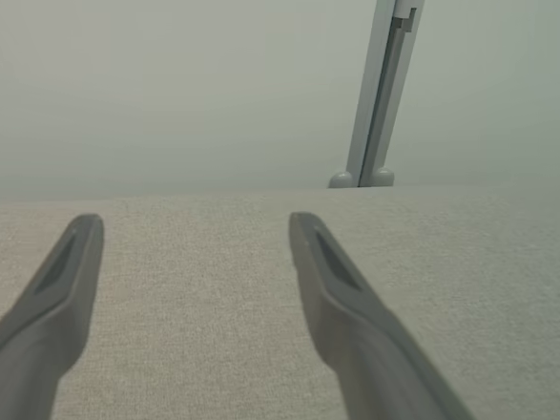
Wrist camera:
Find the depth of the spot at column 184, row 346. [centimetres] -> Somewhere near 28.5 centimetres.
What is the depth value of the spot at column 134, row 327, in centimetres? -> Roughly 29.2 centimetres.
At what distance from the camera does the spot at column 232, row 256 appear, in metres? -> Close to 0.371 metres.
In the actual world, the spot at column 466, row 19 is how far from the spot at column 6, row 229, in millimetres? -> Looks like 697 millimetres.
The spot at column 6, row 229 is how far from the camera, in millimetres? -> It's about 387 millimetres away.
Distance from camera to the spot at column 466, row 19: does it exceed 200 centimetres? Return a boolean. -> false
